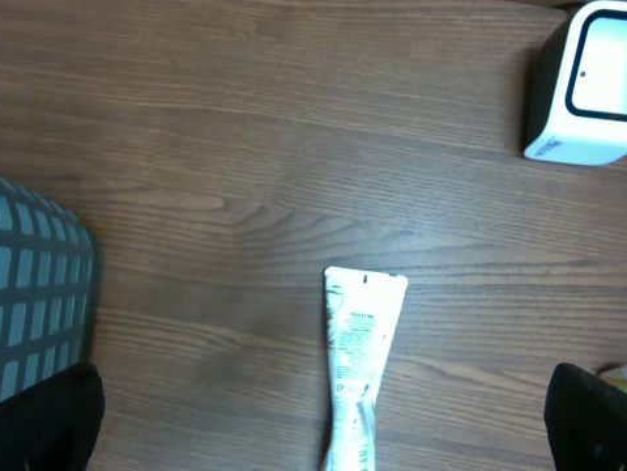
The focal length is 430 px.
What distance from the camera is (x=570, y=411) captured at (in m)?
0.08

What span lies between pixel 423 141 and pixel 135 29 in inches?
12.55

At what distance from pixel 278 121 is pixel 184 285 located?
18.7 cm

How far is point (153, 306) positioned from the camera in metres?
0.41

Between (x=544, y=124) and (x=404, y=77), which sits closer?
(x=544, y=124)

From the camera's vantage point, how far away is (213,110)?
1.409ft

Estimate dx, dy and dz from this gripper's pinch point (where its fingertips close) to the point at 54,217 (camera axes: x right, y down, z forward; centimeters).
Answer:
(-19.8, -4.8, 22.8)

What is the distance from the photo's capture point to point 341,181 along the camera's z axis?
42.1 cm

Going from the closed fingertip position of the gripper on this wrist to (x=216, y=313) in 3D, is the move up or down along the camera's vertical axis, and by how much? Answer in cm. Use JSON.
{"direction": "down", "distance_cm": 4.1}

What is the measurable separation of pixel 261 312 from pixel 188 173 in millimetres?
155

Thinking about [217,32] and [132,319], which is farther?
[217,32]

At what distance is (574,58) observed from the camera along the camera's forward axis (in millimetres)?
353

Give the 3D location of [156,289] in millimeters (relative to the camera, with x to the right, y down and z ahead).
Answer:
(-153, 53, 412)

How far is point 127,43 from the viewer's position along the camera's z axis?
43.7 cm

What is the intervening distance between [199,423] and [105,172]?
0.859 ft

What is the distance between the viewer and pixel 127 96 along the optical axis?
1.417 feet

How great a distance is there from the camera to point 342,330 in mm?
379

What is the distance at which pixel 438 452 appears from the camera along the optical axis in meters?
0.40

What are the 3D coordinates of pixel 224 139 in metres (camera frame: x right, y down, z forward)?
(-0.090, -0.096, 0.426)

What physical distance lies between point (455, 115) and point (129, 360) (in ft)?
1.31

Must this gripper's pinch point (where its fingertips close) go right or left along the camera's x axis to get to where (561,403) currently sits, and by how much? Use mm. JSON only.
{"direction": "right", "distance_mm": 49}

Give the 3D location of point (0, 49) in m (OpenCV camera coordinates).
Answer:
(-0.323, -0.192, 0.438)

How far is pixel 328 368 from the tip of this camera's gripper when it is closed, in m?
0.32

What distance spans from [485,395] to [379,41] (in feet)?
1.21

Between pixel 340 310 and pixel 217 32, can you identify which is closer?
pixel 340 310
